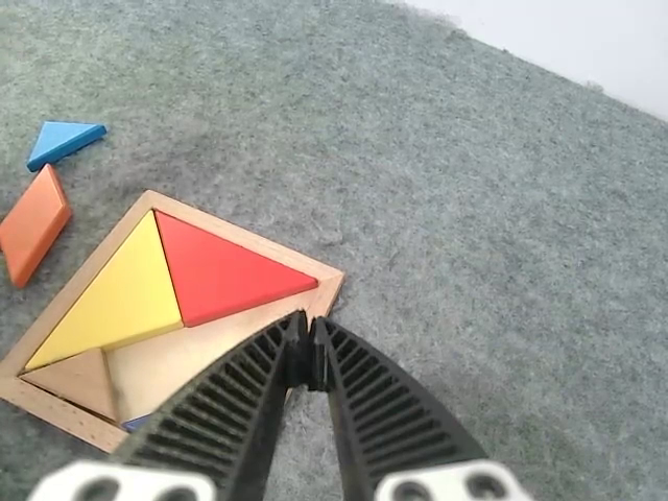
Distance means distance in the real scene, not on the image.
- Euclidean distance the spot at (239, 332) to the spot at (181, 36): 23 centimetres
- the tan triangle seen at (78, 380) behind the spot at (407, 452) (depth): 12 centimetres
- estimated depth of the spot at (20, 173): 27 centimetres
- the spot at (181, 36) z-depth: 34 centimetres
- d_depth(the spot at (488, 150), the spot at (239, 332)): 8 centimetres
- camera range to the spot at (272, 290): 24 centimetres
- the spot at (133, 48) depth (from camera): 33 centimetres
